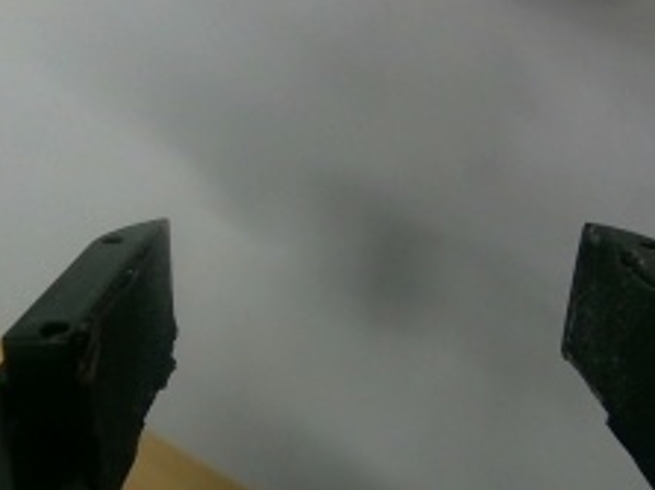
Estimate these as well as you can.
Input: Estimate the distance that separates the surface at (371,277) and the surface at (327,350).
Output: about 0.8 in
Input: What is the Euclidean distance between the surface at (333,485) and the surface at (541,206)?
Output: about 3.4 in
Input: Estimate depth: the surface at (647,230).
Output: about 5.7 in
Input: distance from camera to the surface at (327,350)?
Output: about 6.1 in
Input: Looking at this photo, what's the depth of the surface at (418,110)?
Output: about 5.5 in
Input: 10 in — is the surface at (195,470) closer than that to the camera? Reply YES or NO.
Output: YES
